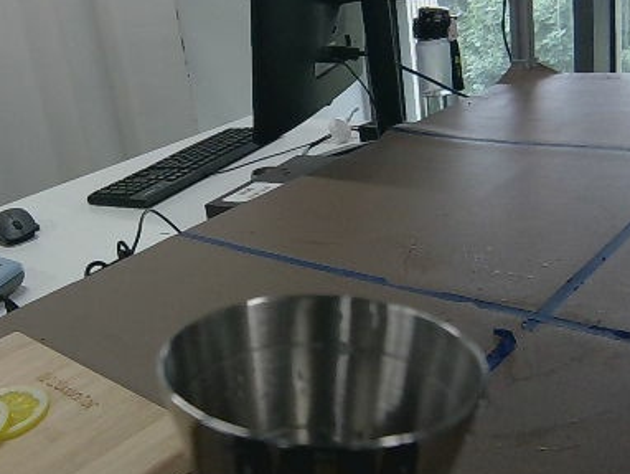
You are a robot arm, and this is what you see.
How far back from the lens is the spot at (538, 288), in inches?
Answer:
23.8
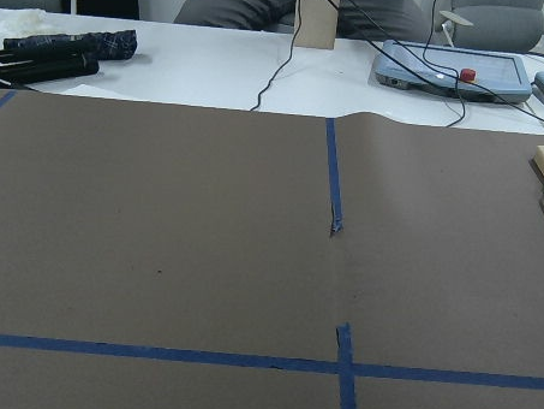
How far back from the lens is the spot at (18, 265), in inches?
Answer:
17.4
